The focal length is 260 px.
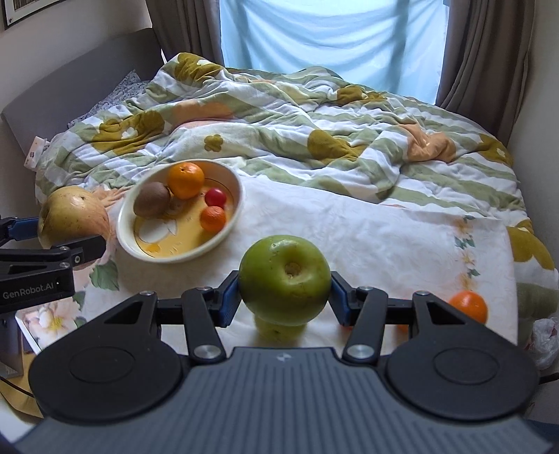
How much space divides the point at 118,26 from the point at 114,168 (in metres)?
1.032

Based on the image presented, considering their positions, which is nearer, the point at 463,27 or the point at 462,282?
the point at 462,282

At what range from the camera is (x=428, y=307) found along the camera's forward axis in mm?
79

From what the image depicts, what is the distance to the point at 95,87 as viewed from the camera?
0.968m

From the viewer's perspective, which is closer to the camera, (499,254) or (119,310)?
(119,310)

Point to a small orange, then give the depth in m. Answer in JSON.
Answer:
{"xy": [212, 218], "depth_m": 0.318}

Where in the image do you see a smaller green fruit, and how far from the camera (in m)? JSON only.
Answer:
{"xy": [280, 331], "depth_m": 0.224}

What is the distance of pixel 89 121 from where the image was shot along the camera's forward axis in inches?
31.68

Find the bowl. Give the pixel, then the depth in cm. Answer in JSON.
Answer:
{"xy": [231, 181], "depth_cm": 37.8}

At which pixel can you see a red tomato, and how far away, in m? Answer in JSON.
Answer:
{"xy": [215, 197], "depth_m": 0.350}

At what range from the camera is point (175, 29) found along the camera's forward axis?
115.7 cm

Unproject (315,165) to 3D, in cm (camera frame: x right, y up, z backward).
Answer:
(9.2, 13.5, -71.0)

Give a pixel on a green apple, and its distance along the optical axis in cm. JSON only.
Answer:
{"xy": [285, 279], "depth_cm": 11.2}

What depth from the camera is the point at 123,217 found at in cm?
33.2

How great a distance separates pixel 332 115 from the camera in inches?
36.70

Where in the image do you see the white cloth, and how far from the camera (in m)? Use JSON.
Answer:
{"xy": [384, 237], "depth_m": 0.325}

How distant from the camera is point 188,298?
9.0 cm

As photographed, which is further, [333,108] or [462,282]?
[333,108]

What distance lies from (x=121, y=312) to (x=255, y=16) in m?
1.622

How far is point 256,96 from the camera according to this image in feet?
2.900

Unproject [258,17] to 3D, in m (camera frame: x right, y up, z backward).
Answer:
(-0.135, 1.135, -1.182)

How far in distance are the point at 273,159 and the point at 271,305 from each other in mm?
660

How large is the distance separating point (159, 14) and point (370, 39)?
1.248 meters
